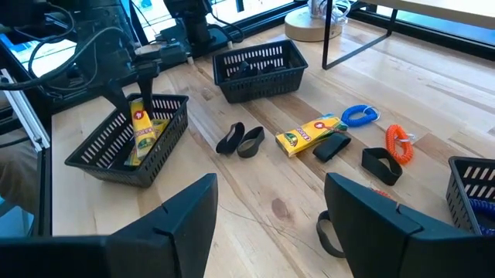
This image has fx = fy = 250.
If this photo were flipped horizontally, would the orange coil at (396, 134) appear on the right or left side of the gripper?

left

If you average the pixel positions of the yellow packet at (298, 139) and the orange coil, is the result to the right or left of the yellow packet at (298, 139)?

right

